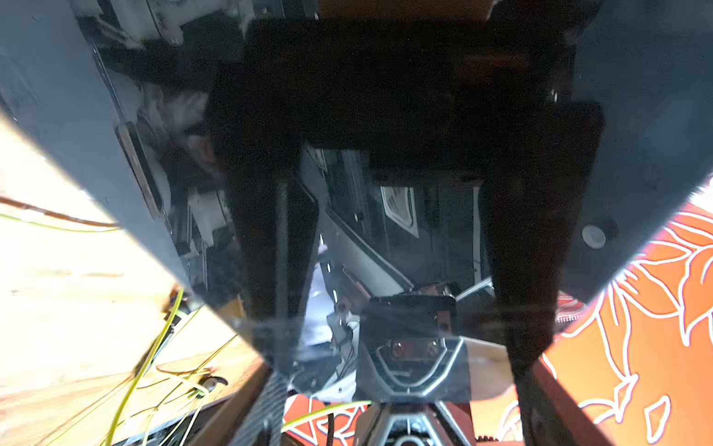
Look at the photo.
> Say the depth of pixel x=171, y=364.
30.5 cm
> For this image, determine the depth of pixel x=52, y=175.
15.6 cm
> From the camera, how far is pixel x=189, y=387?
34.9 cm
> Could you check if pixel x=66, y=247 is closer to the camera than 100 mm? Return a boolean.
false
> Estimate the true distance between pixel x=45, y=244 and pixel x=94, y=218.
2.0 cm
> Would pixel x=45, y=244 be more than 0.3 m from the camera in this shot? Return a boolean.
false
